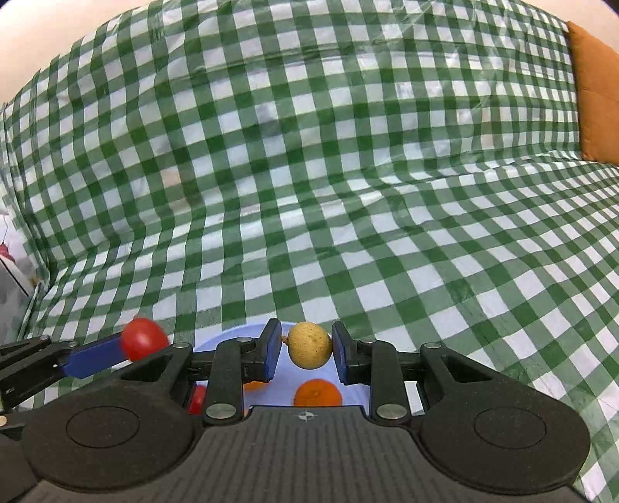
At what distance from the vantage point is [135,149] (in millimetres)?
398

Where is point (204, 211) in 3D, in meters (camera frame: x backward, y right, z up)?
(-0.475, -0.174, 0.081)

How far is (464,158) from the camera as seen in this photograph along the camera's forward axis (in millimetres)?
483

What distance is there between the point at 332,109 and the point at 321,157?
0.084 metres

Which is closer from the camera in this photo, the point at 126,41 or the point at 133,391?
the point at 133,391

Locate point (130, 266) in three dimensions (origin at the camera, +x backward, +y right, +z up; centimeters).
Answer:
(-40.7, -28.3, -1.3)

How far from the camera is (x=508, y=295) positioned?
26.2 cm

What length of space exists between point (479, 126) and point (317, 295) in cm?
47.0

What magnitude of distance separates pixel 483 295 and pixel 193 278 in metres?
0.358

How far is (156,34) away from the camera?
319 millimetres

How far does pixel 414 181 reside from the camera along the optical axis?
1.498 ft

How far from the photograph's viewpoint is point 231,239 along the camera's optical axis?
0.411 metres

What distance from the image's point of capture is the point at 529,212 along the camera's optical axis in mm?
365

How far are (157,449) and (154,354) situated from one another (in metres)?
0.046

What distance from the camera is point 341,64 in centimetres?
39.6

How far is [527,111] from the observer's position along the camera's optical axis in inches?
17.51

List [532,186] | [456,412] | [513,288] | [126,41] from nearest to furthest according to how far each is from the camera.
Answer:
1. [456,412]
2. [513,288]
3. [126,41]
4. [532,186]

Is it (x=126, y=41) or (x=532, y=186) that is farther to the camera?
(x=532, y=186)

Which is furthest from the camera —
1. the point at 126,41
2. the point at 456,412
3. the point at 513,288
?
the point at 126,41

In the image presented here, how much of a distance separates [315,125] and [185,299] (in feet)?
1.086

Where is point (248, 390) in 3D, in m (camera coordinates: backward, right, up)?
(-0.235, -0.051, -0.117)

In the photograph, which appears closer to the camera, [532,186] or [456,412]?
[456,412]

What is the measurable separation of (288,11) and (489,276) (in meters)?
0.490
